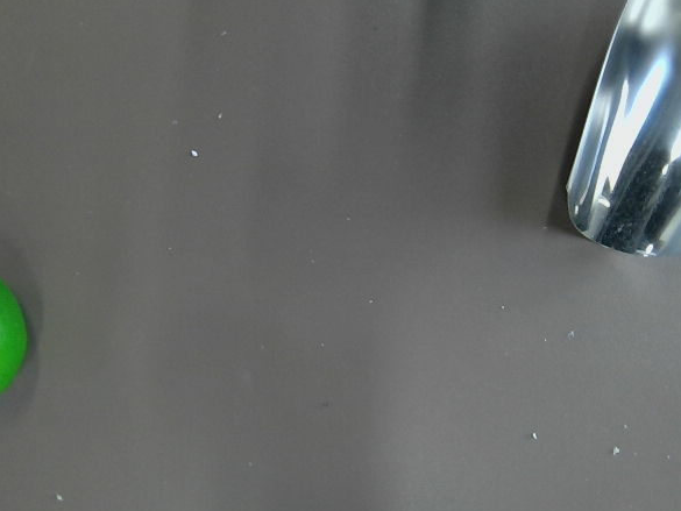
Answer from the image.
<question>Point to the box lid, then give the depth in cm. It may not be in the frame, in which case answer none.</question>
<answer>none</answer>
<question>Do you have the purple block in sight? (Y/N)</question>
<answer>N</answer>
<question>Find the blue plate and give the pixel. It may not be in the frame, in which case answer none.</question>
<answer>none</answer>
